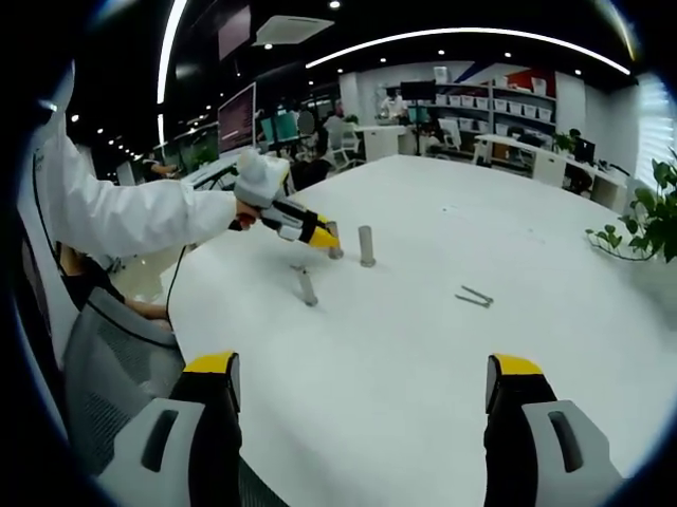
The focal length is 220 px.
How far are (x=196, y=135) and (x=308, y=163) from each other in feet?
12.33

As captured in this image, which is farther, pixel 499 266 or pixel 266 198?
pixel 499 266

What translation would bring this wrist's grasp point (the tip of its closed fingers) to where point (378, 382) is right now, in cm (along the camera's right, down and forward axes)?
(2.3, 6.5, 8.0)

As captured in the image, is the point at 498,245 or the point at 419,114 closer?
the point at 498,245

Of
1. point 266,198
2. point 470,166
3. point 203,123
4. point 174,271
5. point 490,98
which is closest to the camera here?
point 266,198

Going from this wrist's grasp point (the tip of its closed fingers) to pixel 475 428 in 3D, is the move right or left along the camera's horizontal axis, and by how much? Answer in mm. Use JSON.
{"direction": "right", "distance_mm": 112}

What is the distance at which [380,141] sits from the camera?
10.746ft

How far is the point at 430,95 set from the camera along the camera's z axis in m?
2.94

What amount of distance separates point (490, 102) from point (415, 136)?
2196 mm

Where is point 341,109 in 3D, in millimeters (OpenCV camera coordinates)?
(-293, -4059, 5117)

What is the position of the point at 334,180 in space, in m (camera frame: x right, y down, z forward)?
(-0.064, -0.295, 0.804)

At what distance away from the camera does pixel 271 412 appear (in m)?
0.18

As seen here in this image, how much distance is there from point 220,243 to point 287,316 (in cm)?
34.8

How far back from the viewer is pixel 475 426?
5.67 inches

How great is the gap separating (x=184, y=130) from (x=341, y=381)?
19.283ft

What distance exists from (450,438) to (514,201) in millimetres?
645

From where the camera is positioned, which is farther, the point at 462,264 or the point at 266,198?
the point at 462,264

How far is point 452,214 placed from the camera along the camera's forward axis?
482mm

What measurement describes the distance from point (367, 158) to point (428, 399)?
3.83 metres

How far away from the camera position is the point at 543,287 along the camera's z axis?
10.29 inches

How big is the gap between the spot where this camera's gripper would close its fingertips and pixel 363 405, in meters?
0.10

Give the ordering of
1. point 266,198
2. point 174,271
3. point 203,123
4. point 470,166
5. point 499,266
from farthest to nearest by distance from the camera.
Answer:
point 203,123 > point 470,166 > point 174,271 > point 499,266 > point 266,198

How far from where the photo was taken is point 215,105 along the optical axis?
3.56m

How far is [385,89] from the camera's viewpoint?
14.940 feet

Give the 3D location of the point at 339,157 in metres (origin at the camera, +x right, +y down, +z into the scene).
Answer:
(-0.156, -1.226, 2.529)

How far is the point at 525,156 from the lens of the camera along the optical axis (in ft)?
9.70

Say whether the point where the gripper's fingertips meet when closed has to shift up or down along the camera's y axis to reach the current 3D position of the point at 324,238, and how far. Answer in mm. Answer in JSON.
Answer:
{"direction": "up", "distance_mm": 95}
